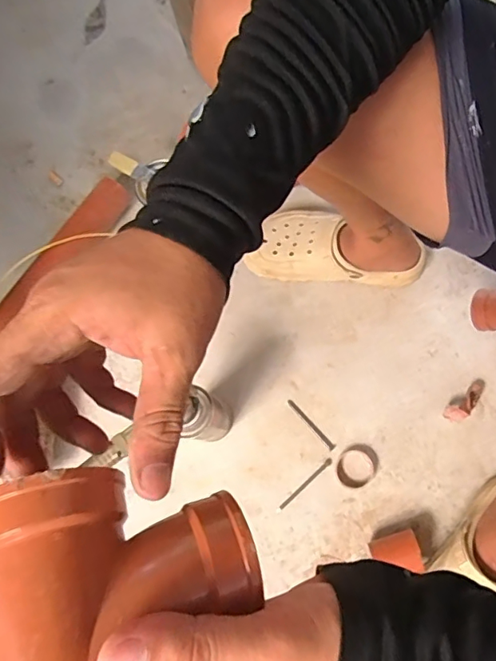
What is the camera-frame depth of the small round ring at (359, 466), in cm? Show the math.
Edge pixels: (357, 444), (356, 488)
Actual span across the line of sight ~ 6.7 cm
Span in the image = sqrt((357 - 356)**2 + (488 - 444)**2) = 44 px
Focal length ~ 490 px
Depth = focal length * actual span / span in the image = 490 * 6.7 / 44 = 74.6 cm
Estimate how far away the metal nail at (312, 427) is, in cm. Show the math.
Edge pixels: (287, 401), (333, 449)
Actual span across the line of sight ~ 10.4 cm
Span in the image = sqrt((333 - 287)**2 + (449 - 401)**2) = 66 px
Depth = focal length * actual span / span in the image = 490 * 10.4 / 66 = 77.2 cm
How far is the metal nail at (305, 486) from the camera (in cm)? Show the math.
Edge pixels: (279, 510), (331, 458)
Actual span across the line of sight ~ 11.1 cm
Span in the image = sqrt((331 - 279)**2 + (510 - 458)**2) = 74 px
Depth = focal length * actual span / span in the image = 490 * 11.1 / 74 = 73.5 cm
